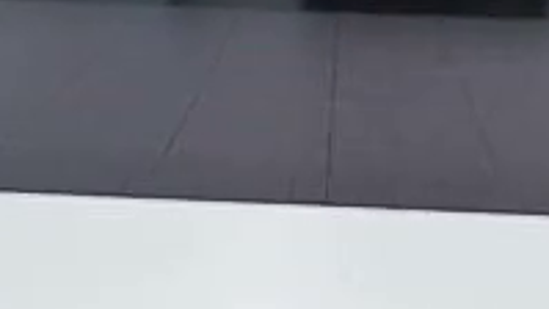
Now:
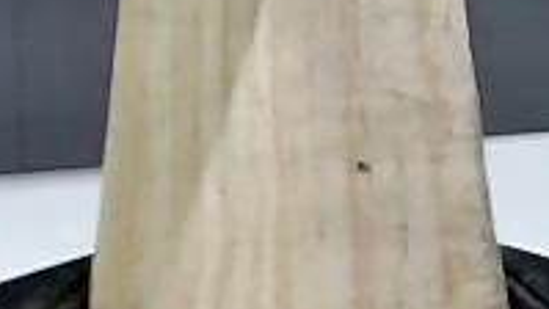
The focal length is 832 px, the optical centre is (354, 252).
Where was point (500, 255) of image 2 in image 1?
moved
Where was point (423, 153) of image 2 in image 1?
moved
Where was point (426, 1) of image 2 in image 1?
moved
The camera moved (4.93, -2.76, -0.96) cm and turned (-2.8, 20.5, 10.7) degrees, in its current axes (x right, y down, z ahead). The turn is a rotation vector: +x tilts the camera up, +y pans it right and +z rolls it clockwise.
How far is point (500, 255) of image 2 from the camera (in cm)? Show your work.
Match in image 1: it moved, so can't triangulate
Depth ≈ 8.4 cm
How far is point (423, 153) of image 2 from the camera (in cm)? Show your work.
Match in image 1: it moved, so can't triangulate
Depth ≈ 8.5 cm
